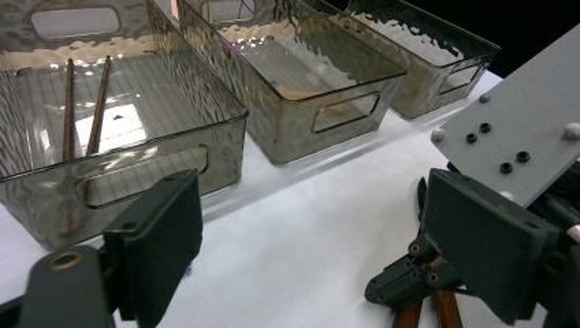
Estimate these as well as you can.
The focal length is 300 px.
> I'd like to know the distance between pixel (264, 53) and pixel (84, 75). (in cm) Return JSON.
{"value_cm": 23.4}
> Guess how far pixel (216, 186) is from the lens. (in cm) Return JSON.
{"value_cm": 25.0}
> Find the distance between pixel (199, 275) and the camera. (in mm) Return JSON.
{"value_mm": 204}
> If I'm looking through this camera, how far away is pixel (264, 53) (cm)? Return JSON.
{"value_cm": 44.2}
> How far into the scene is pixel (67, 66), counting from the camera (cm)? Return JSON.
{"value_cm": 34.1}
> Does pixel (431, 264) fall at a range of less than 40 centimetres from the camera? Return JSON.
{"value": true}
